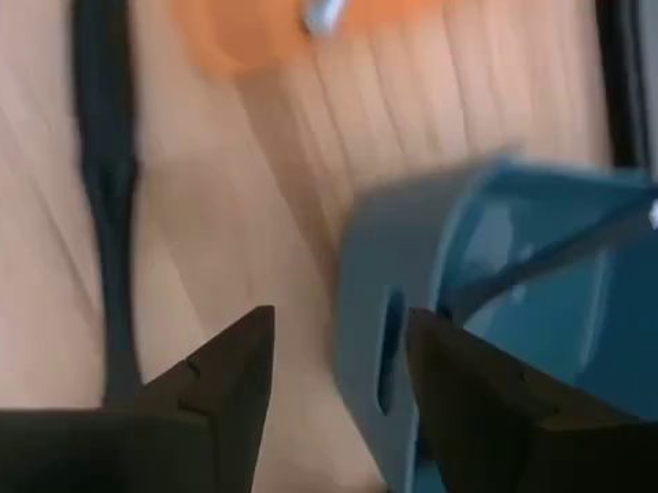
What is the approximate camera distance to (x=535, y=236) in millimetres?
317

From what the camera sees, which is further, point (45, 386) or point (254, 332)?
point (45, 386)

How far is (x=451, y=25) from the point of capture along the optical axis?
0.937 ft

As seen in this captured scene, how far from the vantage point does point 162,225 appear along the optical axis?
234mm

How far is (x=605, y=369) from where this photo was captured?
333 mm

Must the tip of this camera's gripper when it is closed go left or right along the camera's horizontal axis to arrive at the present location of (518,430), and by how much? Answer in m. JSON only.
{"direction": "right", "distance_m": 0.022}

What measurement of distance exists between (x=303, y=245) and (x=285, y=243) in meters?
0.01

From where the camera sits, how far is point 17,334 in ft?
0.70

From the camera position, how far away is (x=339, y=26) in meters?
0.26

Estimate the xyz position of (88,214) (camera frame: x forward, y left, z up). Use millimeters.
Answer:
(218, 122, 16)

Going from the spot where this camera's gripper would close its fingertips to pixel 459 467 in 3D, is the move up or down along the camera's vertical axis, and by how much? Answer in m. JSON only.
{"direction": "down", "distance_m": 0.021}

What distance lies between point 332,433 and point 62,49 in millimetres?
269

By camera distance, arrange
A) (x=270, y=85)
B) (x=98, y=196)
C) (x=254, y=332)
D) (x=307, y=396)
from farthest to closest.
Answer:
1. (x=307, y=396)
2. (x=270, y=85)
3. (x=98, y=196)
4. (x=254, y=332)

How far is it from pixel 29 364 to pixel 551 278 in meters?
0.34

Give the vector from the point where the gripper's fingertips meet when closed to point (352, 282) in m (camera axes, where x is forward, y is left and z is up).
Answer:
(0.143, -0.008, -0.001)

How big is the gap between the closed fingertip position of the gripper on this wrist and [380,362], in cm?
11.4

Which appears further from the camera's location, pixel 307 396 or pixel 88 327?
pixel 307 396

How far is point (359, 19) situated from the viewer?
0.861 feet

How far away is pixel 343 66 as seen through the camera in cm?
26.1

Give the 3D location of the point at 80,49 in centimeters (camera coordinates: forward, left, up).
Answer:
(19.4, 11.2, 8.9)

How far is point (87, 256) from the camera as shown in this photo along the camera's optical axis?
0.725ft

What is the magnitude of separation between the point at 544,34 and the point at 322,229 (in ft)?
0.69

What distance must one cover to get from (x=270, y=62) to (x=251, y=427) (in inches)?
8.32

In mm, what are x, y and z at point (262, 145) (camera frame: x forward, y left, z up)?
(249, 38, 57)

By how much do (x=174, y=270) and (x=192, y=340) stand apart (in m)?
0.04

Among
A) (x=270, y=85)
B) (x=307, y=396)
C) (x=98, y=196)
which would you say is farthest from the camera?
(x=307, y=396)

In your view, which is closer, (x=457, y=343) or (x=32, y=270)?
(x=457, y=343)
